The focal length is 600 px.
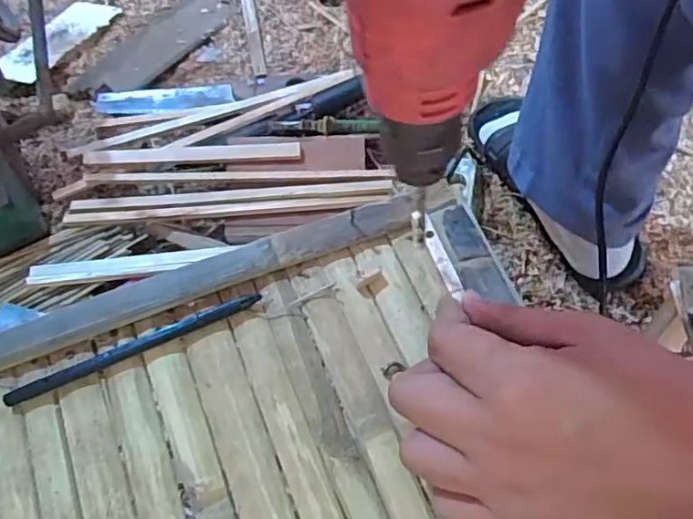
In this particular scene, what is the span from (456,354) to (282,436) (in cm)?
10.2

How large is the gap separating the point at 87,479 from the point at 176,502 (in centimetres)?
4.6

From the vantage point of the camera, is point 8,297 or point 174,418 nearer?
point 174,418

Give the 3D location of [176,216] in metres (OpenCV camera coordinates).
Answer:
(-0.210, -0.053, 0.755)

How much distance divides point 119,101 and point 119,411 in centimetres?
68.7

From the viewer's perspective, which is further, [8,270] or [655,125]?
[8,270]

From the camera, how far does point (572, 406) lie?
0.716ft

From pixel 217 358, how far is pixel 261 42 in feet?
2.473

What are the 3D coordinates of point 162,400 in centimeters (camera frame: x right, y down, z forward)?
(-9.4, 7.2, 30.8)

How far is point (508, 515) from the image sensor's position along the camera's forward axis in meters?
0.239

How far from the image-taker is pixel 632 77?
486mm

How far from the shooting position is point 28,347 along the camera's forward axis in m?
0.315

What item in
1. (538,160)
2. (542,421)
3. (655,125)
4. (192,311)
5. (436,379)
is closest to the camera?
(542,421)

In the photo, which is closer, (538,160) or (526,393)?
(526,393)

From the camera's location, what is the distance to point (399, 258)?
13.35 inches

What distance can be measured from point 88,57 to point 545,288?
0.739 metres

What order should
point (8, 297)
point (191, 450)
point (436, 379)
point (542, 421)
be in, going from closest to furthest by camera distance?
point (542, 421)
point (436, 379)
point (191, 450)
point (8, 297)

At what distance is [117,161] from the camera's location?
30.34 inches

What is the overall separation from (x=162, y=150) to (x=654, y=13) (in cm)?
56.8

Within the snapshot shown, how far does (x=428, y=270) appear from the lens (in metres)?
0.332

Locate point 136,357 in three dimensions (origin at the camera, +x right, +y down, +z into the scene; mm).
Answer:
(-110, 51, 317)

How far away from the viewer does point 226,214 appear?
747 millimetres

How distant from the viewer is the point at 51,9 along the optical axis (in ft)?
3.368
